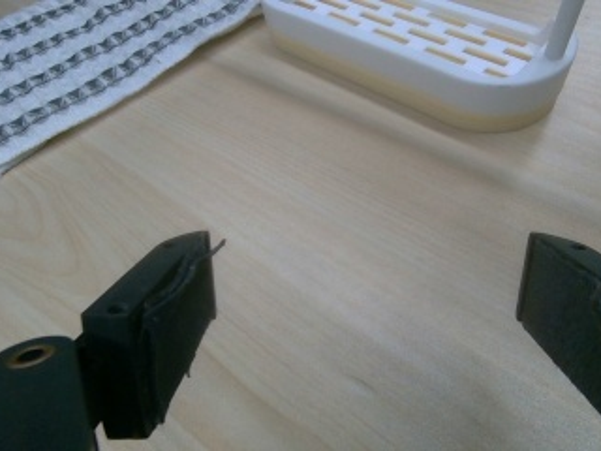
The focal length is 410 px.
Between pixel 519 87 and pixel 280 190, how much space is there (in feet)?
0.341

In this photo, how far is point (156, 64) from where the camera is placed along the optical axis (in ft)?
0.791

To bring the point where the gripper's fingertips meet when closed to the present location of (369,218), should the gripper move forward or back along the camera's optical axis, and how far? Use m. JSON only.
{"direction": "forward", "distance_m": 0.048}

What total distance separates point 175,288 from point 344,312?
76mm

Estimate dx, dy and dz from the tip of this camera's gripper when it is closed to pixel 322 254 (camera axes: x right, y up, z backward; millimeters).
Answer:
(-8, -4, -42)

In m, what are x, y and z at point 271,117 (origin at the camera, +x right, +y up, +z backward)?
(-0.014, 0.053, -0.201)

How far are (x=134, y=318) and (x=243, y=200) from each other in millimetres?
113

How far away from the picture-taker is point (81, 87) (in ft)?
0.777

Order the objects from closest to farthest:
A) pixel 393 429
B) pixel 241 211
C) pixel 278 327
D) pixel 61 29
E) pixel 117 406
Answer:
1. pixel 117 406
2. pixel 393 429
3. pixel 278 327
4. pixel 241 211
5. pixel 61 29

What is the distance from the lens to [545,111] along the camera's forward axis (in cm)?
17.1

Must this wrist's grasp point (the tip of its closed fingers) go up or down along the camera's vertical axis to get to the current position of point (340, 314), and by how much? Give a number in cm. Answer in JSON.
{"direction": "down", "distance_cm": 2.4}

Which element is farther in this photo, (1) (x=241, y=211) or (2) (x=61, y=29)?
(2) (x=61, y=29)

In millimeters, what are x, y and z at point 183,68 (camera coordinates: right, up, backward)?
(-66, 89, -237)

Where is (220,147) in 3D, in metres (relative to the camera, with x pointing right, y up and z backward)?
(-0.037, 0.037, -0.195)

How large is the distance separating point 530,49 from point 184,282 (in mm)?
189

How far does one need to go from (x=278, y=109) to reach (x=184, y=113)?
0.049 metres

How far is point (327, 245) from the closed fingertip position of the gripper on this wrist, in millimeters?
45

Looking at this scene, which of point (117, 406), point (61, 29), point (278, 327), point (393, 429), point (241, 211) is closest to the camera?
point (117, 406)

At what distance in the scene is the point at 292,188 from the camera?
0.571ft

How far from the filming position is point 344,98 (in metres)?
0.201

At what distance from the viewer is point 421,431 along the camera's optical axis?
0.378 ft

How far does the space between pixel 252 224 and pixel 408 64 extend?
0.096 meters

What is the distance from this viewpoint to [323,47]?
0.204 metres

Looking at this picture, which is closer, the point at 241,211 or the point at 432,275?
the point at 432,275

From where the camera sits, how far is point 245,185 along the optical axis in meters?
0.179

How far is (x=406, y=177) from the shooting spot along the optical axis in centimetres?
16.8

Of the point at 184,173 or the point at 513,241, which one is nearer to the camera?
the point at 513,241
